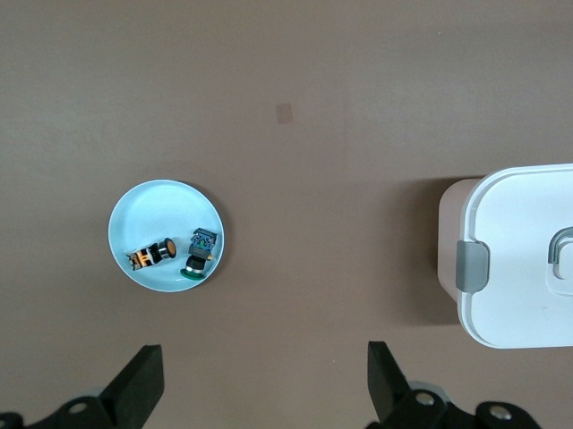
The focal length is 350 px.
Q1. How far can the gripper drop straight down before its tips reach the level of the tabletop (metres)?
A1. roughly 0.406 m

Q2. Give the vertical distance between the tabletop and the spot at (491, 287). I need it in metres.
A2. roughly 0.154 m

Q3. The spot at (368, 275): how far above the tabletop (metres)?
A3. roughly 0.000 m

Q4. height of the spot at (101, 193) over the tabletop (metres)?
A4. roughly 0.000 m

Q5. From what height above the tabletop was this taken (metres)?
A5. roughly 0.558 m

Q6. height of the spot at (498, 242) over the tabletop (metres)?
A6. roughly 0.154 m

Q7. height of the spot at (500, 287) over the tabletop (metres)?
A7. roughly 0.154 m

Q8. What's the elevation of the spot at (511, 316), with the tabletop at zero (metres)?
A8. roughly 0.154 m

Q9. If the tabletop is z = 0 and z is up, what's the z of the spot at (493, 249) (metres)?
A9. roughly 0.154 m

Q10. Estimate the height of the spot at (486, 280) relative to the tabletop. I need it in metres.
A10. roughly 0.154 m

